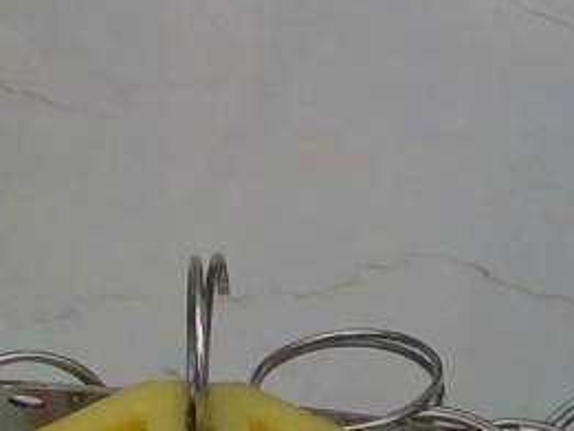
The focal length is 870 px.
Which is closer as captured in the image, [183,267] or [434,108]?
[183,267]

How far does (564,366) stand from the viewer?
0.328m

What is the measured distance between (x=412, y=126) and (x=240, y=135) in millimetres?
78

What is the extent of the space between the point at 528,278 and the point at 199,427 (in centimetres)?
28.7

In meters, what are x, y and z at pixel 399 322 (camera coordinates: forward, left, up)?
(0.333, -0.041, -0.039)

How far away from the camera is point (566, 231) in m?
0.367

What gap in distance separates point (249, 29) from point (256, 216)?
0.118 m

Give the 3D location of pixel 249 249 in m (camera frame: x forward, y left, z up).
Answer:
(0.345, 0.015, -0.013)

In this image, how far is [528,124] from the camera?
1.324ft

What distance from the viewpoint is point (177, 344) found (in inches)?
12.46

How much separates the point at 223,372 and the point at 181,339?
0.77 inches

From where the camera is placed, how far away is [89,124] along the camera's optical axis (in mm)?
378

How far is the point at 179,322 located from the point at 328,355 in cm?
5.5

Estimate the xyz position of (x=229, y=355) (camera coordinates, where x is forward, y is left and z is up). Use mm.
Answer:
(317, 21, -49)

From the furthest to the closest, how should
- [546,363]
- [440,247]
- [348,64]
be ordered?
1. [348,64]
2. [440,247]
3. [546,363]

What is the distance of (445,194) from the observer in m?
0.373

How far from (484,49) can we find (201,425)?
0.381m

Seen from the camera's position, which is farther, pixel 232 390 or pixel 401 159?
pixel 401 159

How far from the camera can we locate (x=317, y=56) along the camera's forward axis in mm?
420

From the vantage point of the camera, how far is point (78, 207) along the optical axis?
350 mm

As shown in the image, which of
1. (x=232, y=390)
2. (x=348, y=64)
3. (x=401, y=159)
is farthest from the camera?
(x=348, y=64)

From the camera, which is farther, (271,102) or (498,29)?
(498,29)

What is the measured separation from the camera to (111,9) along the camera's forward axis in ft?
1.406
